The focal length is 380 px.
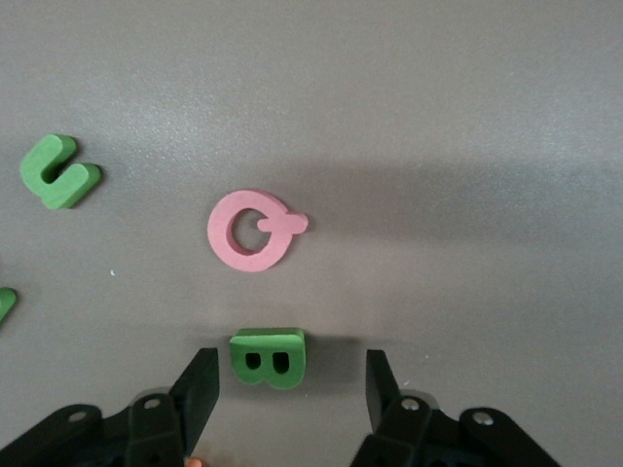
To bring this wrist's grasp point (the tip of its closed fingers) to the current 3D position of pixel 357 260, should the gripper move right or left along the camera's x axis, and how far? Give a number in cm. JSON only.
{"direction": "right", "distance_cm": 2.8}

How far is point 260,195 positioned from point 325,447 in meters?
0.12

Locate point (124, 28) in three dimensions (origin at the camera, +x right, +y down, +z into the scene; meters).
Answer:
(-0.073, -0.080, 0.143)

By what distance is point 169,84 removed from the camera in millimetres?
146

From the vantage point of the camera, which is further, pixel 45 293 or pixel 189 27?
pixel 45 293

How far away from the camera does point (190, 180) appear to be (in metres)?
0.15

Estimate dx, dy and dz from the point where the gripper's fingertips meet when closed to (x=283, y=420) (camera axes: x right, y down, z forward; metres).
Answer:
(-0.004, 0.022, 0.007)

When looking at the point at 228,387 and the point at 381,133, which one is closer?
the point at 381,133

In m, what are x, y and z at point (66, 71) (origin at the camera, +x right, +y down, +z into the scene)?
(-0.097, -0.065, 0.147)

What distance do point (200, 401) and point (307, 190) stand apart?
0.289ft

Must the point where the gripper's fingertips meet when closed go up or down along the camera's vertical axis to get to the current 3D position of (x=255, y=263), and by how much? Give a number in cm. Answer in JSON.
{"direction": "up", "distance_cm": 5.2}

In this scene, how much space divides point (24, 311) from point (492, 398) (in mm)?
211

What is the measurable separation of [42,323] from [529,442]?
0.19m

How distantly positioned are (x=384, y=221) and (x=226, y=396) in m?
0.11

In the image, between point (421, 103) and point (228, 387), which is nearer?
point (421, 103)

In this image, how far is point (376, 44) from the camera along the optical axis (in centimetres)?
14.1

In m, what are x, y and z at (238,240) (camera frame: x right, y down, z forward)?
(-0.031, 0.001, 0.156)

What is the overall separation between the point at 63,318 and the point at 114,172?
0.07 meters

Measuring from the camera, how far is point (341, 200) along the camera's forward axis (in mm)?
152

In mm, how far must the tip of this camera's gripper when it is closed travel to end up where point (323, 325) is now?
28

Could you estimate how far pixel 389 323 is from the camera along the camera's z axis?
0.528ft

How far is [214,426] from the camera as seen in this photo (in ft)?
0.57

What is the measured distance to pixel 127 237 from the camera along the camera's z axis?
15.8 cm

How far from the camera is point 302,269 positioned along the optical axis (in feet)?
0.52

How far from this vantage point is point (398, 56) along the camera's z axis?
14.1cm
